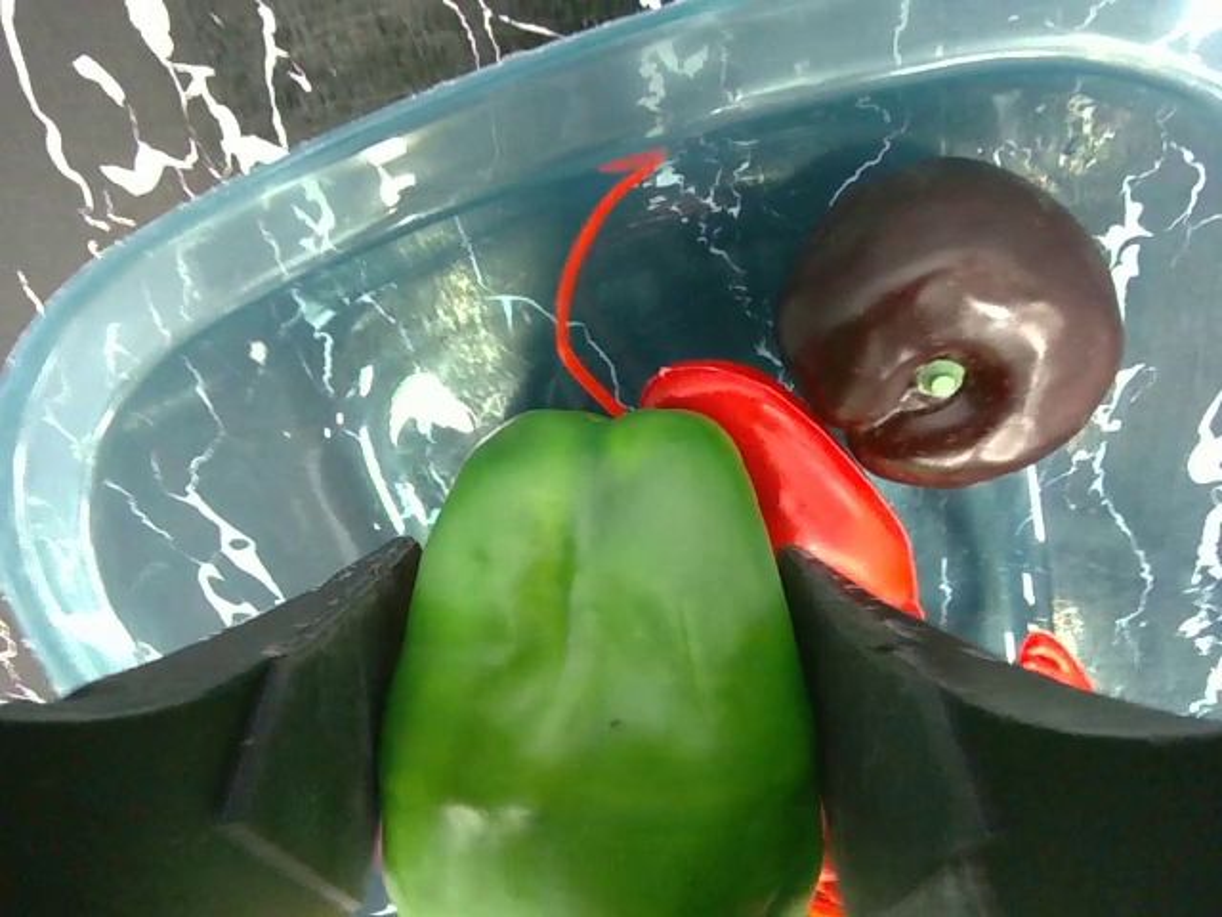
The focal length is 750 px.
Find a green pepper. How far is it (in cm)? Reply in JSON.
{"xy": [600, 730], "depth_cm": 10.0}
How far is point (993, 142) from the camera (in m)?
0.172
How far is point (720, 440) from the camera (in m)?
0.136
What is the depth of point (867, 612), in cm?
10.5
